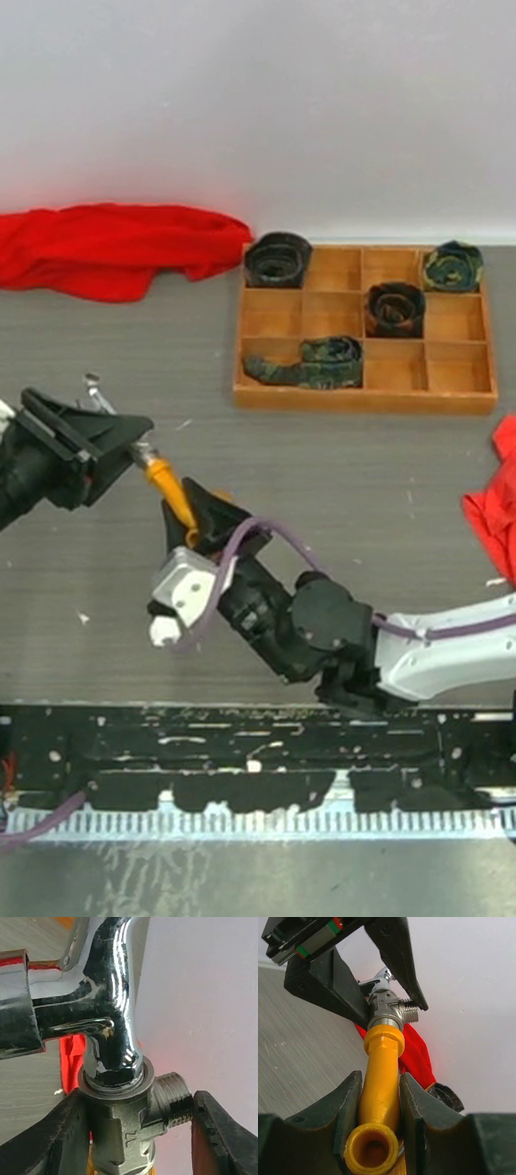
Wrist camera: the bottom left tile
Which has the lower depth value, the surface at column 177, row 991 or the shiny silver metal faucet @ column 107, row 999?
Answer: the shiny silver metal faucet @ column 107, row 999
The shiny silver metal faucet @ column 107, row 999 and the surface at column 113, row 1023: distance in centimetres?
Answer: approx. 0.7 centimetres
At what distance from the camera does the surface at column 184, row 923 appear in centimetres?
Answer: approx. 87.7 centimetres
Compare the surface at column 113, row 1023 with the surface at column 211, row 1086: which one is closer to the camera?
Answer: the surface at column 113, row 1023
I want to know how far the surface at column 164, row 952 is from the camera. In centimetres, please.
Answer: approx. 88.7 centimetres
